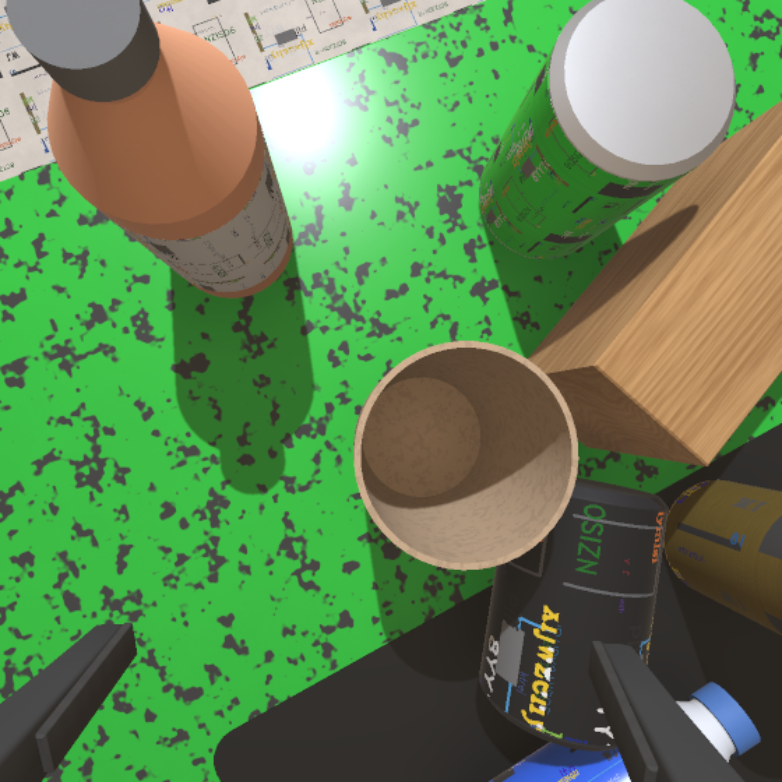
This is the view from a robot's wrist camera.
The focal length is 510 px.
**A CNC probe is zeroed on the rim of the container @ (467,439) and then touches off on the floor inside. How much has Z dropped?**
11.0 centimetres.

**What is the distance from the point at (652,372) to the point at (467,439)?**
11.4 centimetres.

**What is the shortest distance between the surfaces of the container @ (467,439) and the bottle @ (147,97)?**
8.0 centimetres.

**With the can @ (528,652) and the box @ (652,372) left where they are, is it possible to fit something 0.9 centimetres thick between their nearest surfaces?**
Yes.

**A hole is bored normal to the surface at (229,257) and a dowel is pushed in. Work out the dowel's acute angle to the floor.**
0°.

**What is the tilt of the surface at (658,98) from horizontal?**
0°.

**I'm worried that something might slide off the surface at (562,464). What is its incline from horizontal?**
90°.

